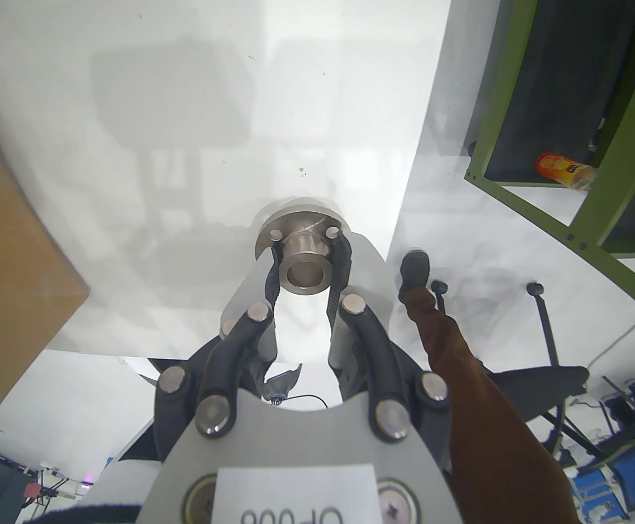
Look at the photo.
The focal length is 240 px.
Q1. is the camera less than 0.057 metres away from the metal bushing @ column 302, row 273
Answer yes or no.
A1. No

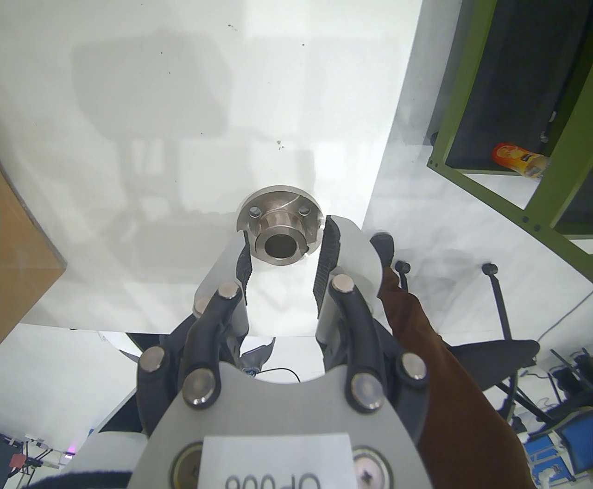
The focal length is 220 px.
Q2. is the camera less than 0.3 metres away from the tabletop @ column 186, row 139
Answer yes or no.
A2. Yes

